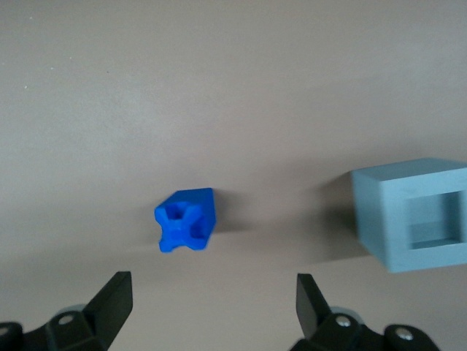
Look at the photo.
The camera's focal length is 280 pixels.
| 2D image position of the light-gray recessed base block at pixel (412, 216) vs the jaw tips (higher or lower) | higher |
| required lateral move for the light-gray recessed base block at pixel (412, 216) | right |
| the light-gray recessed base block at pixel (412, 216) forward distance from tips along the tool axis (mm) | 115 |
